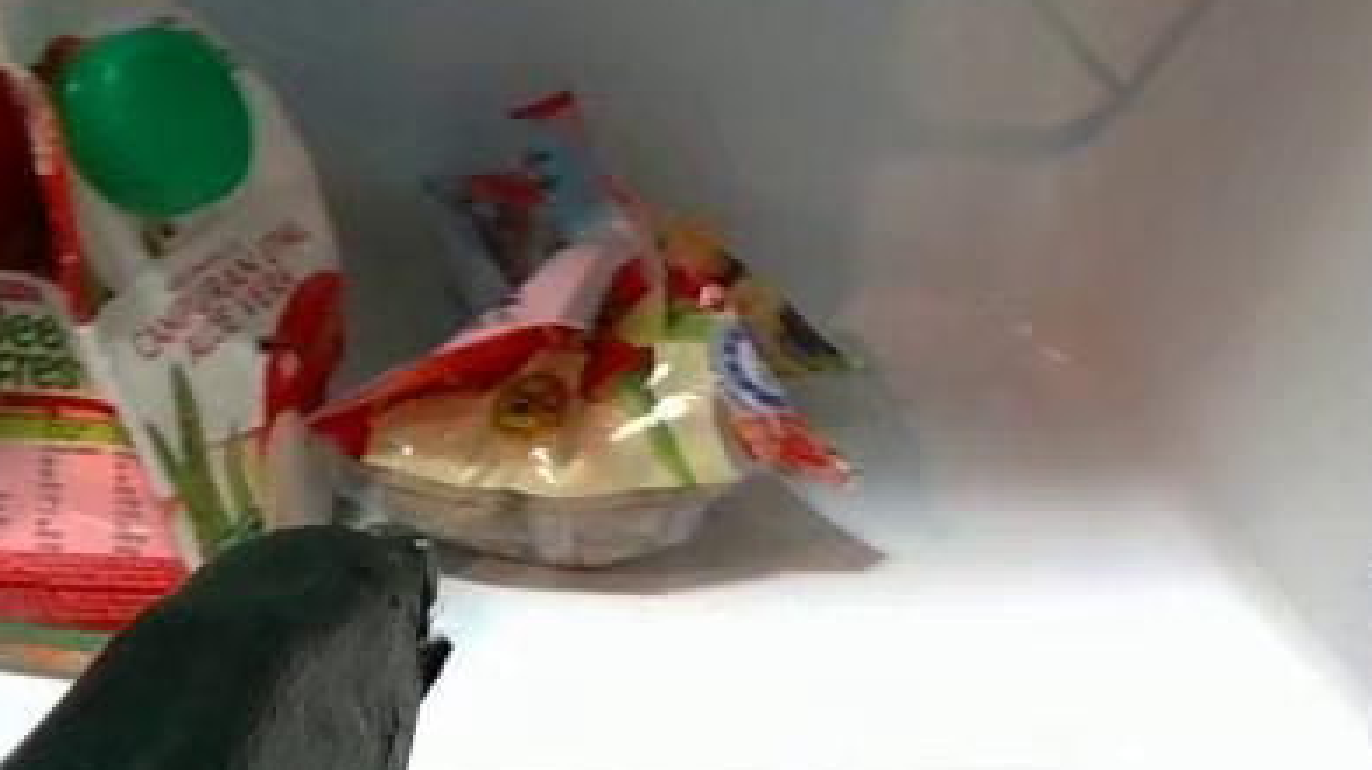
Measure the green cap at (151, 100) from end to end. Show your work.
Real size ≈ 2.9 cm
Endpoints: (133, 28), (180, 215)
Apparent size = √((180 - 133)² + (215 - 28)²) = 193 px
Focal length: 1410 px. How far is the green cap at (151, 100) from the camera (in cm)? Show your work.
Distance = focal length · real size / apparent size = 1410 · 2.9 / 193 = 21.2 cm
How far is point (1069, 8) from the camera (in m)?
0.350
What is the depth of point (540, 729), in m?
0.238
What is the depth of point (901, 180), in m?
0.366
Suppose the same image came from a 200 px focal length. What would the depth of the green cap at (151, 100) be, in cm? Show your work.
Distance = focal length · real size / apparent size = 200 · 2.9 / 193 = 3.0 cm
